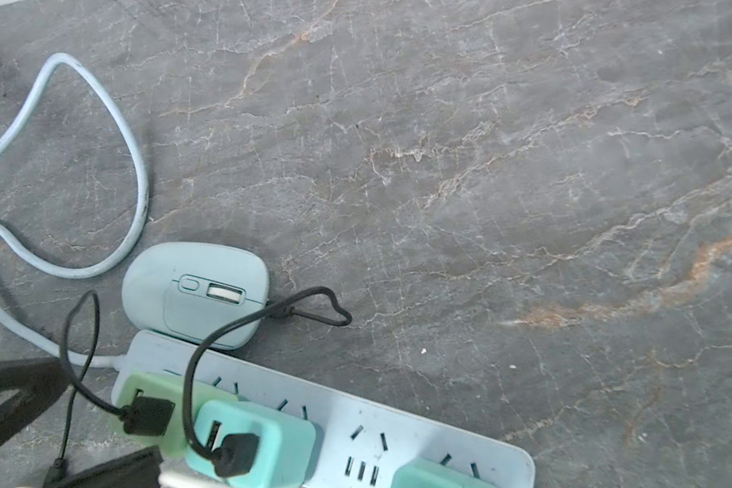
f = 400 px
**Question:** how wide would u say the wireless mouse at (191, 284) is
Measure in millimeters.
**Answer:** 55 mm

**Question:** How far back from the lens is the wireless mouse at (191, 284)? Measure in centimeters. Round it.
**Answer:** 23 cm

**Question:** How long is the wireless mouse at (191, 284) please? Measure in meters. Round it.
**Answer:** 0.09 m

